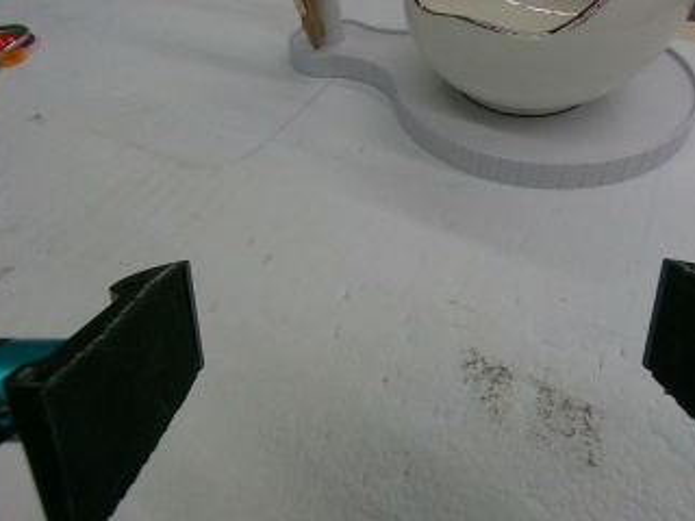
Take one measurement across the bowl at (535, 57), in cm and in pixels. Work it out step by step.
Actual size ≈ 10.4 cm
Edges: (424, 57), (654, 57)
Size in the image = 654 - 424 = 230 px
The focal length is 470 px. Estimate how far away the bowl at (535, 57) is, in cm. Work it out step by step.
Depth = focal length * actual size / size in the image = 470 * 10.4 / 230 = 21.3 cm
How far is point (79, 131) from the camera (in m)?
0.30
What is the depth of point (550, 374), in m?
0.17
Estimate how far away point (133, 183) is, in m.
0.26
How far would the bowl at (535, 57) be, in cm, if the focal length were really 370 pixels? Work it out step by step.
Depth = focal length * actual size / size in the image = 370 * 10.4 / 230 = 16.7 cm
